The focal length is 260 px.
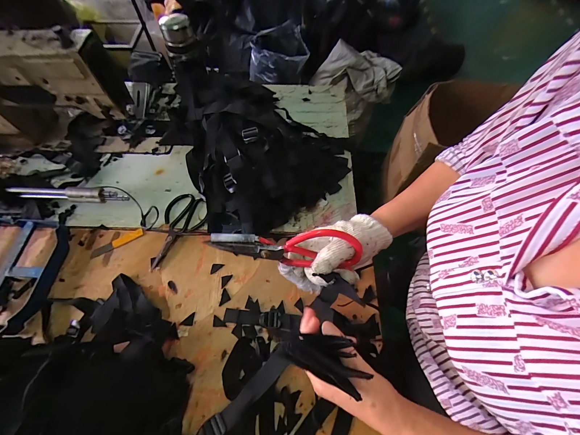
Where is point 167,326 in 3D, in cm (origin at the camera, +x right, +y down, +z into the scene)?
(-22.5, 20.0, 47.6)

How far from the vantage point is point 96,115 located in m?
0.594

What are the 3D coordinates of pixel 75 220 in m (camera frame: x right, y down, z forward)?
(-0.473, 0.008, 0.571)

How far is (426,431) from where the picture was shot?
10.27 inches

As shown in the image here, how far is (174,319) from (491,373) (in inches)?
18.72

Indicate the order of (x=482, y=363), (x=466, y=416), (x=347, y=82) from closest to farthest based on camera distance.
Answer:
1. (x=482, y=363)
2. (x=466, y=416)
3. (x=347, y=82)

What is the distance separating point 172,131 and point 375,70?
3.304 feet

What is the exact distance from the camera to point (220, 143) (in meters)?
0.481

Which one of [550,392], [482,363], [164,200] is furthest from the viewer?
[164,200]

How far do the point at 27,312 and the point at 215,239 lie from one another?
1.380 ft

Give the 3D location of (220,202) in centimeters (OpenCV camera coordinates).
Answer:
(-14.0, -3.0, 52.5)

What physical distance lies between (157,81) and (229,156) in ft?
1.483

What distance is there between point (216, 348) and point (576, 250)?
488mm

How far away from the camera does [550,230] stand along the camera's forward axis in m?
0.179

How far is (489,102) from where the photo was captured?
3.336 ft

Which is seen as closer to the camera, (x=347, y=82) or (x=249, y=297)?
(x=249, y=297)

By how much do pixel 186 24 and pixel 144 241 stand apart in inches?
18.08

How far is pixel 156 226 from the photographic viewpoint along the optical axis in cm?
57.1

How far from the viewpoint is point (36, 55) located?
1.559 ft

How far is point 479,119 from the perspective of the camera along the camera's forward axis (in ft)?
3.378

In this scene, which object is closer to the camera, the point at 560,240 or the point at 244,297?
the point at 560,240

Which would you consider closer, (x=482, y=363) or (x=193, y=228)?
(x=482, y=363)

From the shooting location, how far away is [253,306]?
50.1 cm
